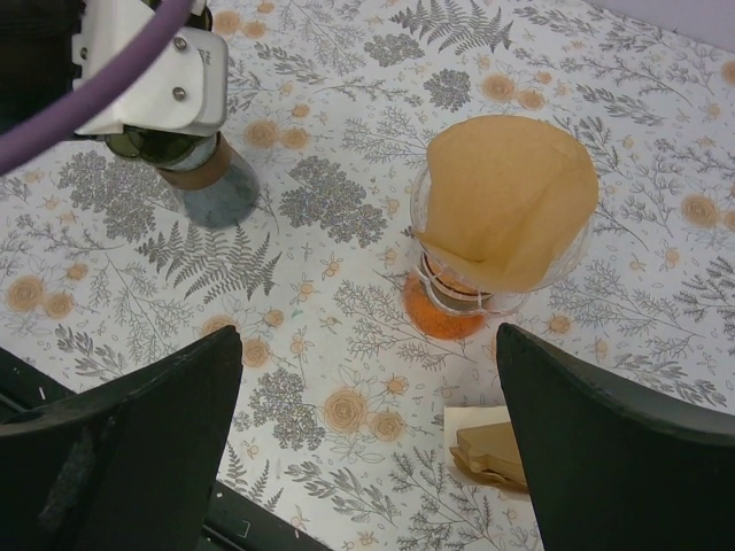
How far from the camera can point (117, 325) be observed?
456 mm

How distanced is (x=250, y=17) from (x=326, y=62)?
127mm

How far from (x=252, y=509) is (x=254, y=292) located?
20.4 centimetres

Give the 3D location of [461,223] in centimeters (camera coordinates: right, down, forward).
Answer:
(5.1, -3.3, 25.7)

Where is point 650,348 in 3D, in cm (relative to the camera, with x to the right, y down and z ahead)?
(27.4, 6.7, 43.8)

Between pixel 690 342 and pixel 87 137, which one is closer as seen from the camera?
pixel 87 137

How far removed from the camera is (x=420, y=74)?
54.7cm

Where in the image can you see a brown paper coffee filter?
(511,195)

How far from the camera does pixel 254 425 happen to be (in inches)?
16.66

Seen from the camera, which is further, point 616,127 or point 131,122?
point 616,127

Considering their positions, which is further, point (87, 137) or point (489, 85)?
point (489, 85)

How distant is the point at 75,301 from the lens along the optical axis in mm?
464

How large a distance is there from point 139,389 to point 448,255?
0.181m

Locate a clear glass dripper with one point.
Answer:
(431, 247)

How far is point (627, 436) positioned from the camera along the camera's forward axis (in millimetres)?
73

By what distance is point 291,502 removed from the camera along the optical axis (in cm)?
40.2

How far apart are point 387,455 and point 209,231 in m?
0.296

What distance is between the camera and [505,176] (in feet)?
0.936

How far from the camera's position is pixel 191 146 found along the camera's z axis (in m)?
0.356
